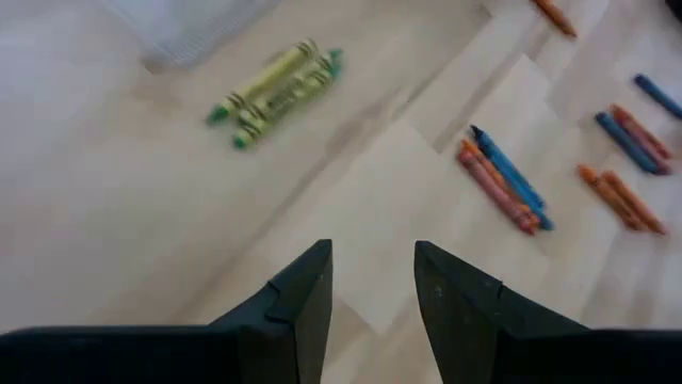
If a right-to-left scan line sweeps across the photo, does it pass the gripper after or before the red crayon at (467, 159)? Format: JSON
Answer:
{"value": "after"}
Which side of the red crayon at (467, 159) is the inner side, facing the longer blue crayon at (616, 132), in the image, right or left? Format: JSON
Answer:
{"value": "right"}
For someone facing the lens head-on, which arm, right or left, would have to reach across their body to touch the orange crayon at (593, 180)? Format: JSON
Answer:
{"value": "right"}
